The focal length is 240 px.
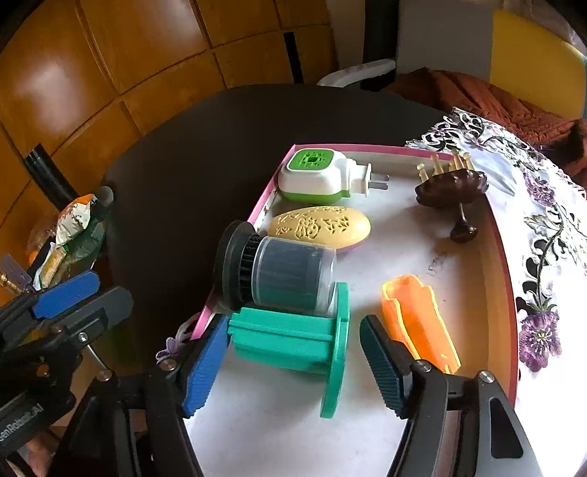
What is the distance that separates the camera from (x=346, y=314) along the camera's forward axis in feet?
0.360

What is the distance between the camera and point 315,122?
33.0 centimetres

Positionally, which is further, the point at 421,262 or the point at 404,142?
the point at 404,142

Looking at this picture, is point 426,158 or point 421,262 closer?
point 421,262

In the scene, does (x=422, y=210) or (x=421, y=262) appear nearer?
(x=421, y=262)

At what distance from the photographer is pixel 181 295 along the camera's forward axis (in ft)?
0.609

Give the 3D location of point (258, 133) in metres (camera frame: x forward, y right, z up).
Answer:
(0.345, -0.055, 0.166)

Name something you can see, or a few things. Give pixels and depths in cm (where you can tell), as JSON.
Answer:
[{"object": "dark round table", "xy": [204, 147], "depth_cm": 36.5}, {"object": "pink-rimmed tray", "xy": [506, 278]}, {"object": "floral cloth", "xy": [546, 224]}, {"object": "green spool", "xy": [296, 342], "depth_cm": 10.4}, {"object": "dark-capped jar", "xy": [277, 276], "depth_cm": 12.7}]

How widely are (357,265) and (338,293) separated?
5.0cm

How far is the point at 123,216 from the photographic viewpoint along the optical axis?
30.6 centimetres

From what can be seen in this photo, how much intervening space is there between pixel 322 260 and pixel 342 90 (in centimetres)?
44.3

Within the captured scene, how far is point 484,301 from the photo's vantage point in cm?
12.2

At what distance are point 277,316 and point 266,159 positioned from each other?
0.735 feet

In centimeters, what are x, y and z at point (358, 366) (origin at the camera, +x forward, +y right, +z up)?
(12.1, 3.9, -7.5)

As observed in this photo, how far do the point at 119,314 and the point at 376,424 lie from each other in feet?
0.503

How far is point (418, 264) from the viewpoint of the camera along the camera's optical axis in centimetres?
15.4

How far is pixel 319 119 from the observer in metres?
0.338

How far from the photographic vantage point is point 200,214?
0.247 meters
